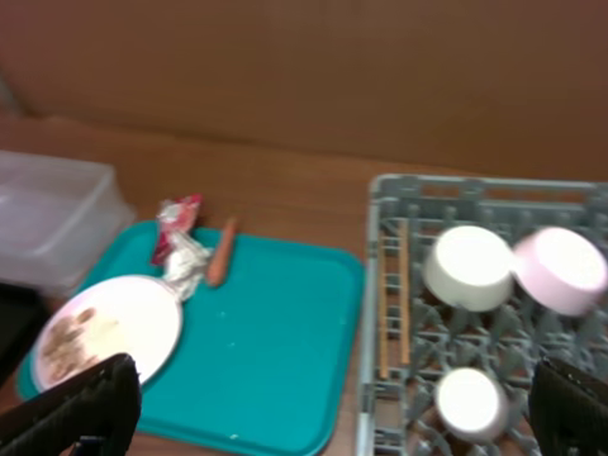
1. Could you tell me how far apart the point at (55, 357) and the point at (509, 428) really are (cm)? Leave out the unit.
56.2
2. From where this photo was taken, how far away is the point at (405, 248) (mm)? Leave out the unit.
610
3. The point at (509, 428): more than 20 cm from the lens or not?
Yes.
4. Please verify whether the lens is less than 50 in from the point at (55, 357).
Yes.
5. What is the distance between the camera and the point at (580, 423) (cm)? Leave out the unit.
7.3
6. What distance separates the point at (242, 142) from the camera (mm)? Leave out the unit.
871
